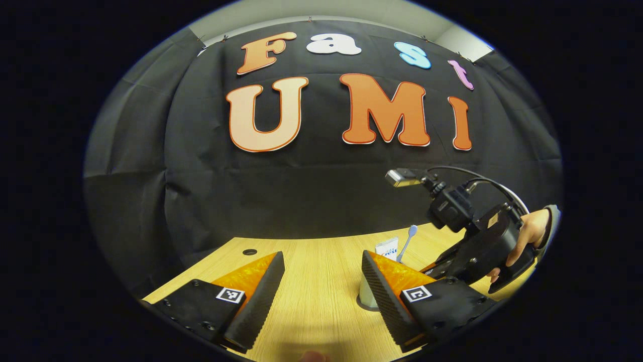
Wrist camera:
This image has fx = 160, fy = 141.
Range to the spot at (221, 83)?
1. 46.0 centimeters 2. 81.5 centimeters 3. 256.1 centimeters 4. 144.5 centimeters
1
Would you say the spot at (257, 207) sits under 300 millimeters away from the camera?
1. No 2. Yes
1
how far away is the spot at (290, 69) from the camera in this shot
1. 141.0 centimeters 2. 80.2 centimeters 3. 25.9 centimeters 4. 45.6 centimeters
4
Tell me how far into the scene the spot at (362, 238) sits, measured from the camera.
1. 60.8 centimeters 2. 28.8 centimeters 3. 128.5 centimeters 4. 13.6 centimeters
1
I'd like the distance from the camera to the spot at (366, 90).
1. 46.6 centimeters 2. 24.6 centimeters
1
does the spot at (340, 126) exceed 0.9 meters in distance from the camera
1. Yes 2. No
2
